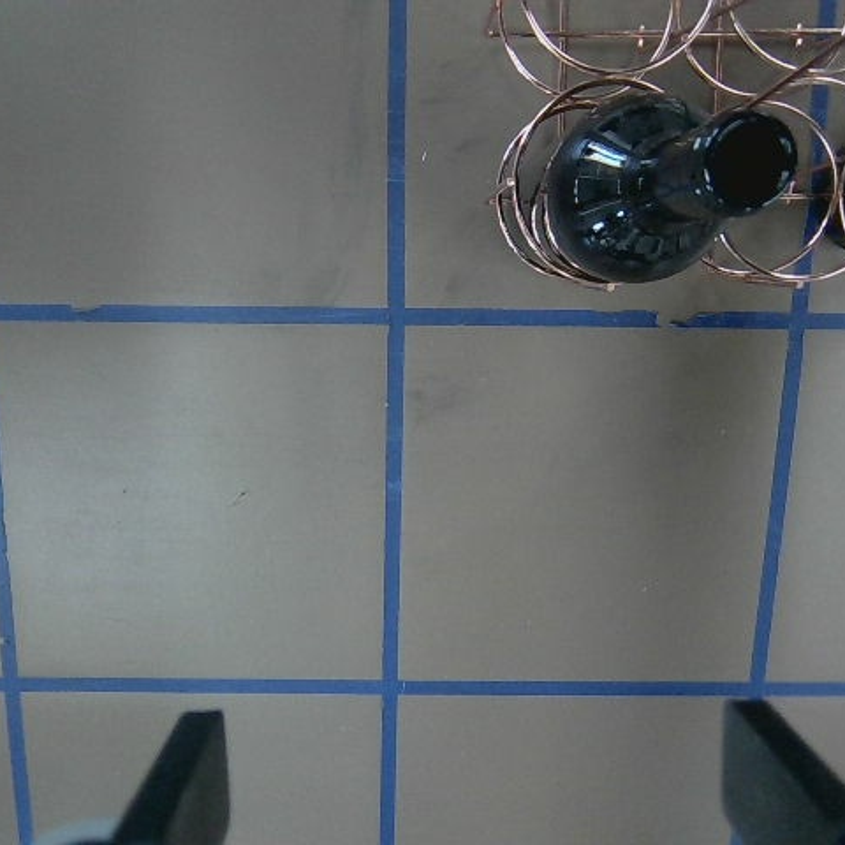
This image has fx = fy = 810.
In the gripper frame, the vertical correction needed to align with the basket at (599, 36) is 0.243 m up.
The depth at the basket at (599, 36) is 0.446 m.
The TCP must translate sideways to align with the basket at (599, 36), by 0.092 m right.
